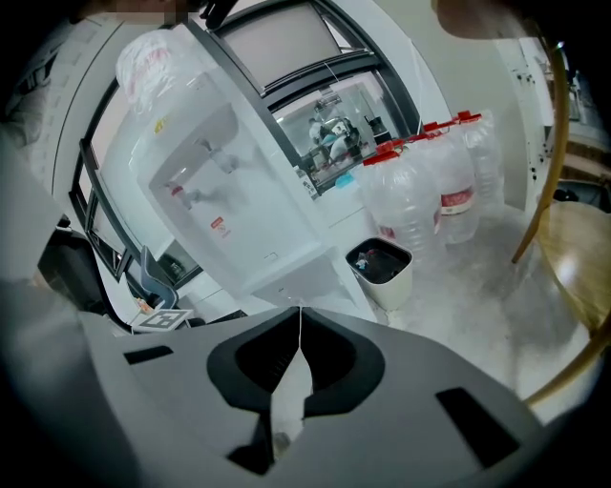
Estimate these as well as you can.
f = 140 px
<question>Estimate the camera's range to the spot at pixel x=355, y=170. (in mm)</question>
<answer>467 millimetres</answer>
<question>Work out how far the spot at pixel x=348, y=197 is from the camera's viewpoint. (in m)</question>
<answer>0.619 metres</answer>
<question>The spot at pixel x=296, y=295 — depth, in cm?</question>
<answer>45.9 centimetres</answer>
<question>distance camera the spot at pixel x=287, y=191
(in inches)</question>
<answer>10.7 inches</answer>
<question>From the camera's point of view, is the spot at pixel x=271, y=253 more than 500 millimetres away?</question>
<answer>no</answer>
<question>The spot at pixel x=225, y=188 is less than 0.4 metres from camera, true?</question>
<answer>yes</answer>
